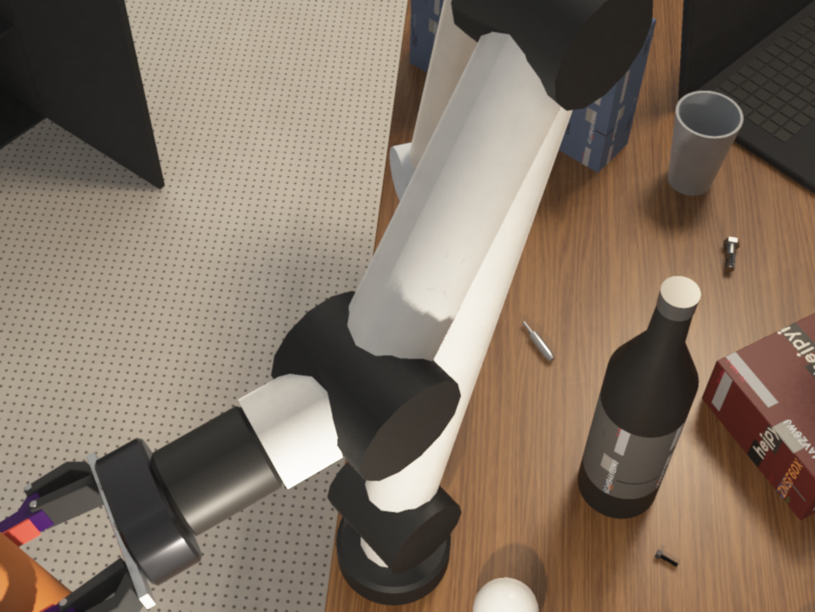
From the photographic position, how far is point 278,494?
2.011 meters

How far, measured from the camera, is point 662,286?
0.896 metres

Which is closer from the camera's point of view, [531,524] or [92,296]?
[531,524]

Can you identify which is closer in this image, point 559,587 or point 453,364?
point 453,364

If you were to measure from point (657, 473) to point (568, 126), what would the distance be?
466mm

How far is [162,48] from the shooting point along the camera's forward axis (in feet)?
8.741

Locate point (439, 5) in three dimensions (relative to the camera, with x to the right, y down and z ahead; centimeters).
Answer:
(3.7, -34.6, 137.3)

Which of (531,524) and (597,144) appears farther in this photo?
(597,144)

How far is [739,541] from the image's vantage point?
1.102 meters

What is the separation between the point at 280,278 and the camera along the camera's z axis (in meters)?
2.284

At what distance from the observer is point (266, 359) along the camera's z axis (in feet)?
7.130

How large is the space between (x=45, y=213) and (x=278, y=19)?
2.395 feet

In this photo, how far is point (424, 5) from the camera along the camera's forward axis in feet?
4.559

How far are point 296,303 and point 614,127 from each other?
1.037 m

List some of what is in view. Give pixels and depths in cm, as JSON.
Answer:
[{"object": "bottle", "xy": [642, 408], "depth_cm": 96.3}, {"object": "plug", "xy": [539, 343], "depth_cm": 121.9}]

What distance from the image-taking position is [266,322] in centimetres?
222.2

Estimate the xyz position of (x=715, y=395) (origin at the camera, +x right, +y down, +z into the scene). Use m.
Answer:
(0.301, 0.088, 1.167)

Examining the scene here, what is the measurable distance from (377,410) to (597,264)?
0.675 meters
